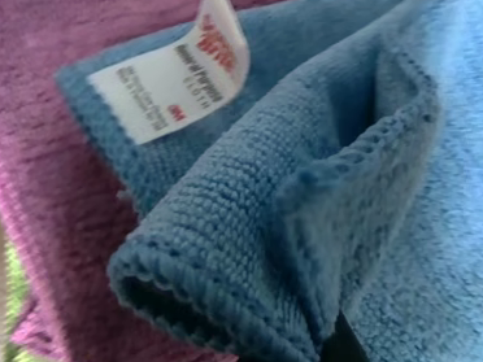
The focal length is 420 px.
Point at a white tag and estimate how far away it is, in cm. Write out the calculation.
Location: (162, 88)
Edge pixels: (118, 120), (239, 26)
Apparent span = √((239 − 118)² + (120 − 26)²) = 153 px
Actual span ≈ 4.5 cm
Depth = focal length × actual span / apparent span = 420 × 4.5 / 153 = 12.4 cm
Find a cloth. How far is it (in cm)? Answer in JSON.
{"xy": [351, 197], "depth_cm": 8.9}
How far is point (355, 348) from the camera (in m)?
0.070
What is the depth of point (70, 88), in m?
0.108
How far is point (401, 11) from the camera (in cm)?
12.6
